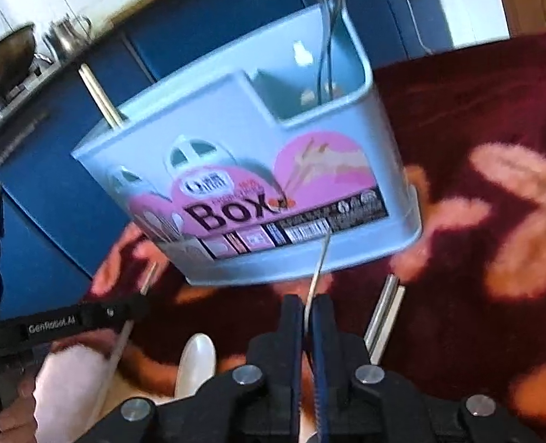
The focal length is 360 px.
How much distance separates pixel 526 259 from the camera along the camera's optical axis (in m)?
0.157

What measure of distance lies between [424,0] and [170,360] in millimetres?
1497

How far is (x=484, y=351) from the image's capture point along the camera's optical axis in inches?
5.36

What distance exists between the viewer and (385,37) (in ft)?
3.507

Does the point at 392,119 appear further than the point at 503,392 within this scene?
Yes

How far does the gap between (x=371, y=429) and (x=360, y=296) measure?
137mm

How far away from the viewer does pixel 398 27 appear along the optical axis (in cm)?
109.7

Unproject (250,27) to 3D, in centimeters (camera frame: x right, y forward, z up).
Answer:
(-6.2, 77.8, 46.6)

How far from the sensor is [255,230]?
217mm

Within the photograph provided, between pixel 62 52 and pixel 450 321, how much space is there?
3.721 ft

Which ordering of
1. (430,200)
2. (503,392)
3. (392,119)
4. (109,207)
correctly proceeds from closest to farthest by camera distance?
1. (503,392)
2. (430,200)
3. (392,119)
4. (109,207)

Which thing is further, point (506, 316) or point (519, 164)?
point (519, 164)

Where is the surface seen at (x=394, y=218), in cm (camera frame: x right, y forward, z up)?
(7.0, 20.0, 0.2)

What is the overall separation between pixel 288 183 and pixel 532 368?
152 millimetres

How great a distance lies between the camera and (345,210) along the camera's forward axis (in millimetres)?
197

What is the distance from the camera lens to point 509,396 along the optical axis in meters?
0.114

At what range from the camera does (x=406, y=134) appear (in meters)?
0.288

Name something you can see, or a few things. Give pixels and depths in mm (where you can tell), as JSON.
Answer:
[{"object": "spoon", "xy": [195, 361], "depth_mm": 205}, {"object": "box", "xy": [243, 182], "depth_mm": 190}, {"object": "fork", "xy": [318, 269]}]
